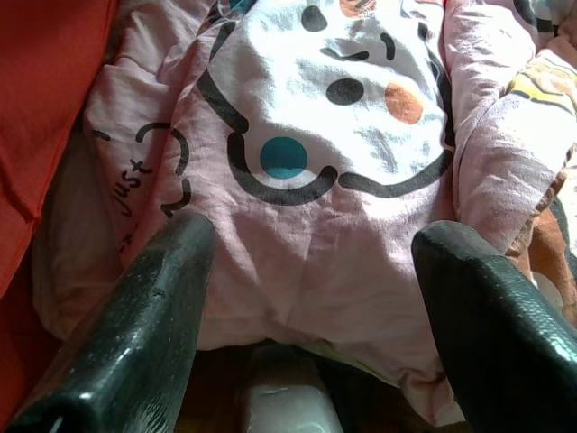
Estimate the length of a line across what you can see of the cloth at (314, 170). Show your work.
Actual size ≈ 26.8 cm
Edge pixels: (85, 117), (527, 220)
Size in pixels = √((527 - 85)² + (220 - 117)²) = 454 px
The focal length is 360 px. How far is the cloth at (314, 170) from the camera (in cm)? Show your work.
Distance = focal length × actual size / size in pixels = 360 × 26.8 / 454 = 21.3 cm
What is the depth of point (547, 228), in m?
0.21
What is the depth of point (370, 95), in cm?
23.1
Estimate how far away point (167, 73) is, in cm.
24.8
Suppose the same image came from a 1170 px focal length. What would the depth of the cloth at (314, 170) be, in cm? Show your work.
Distance = focal length × actual size / size in pixels = 1170 × 26.8 / 454 = 69.1 cm
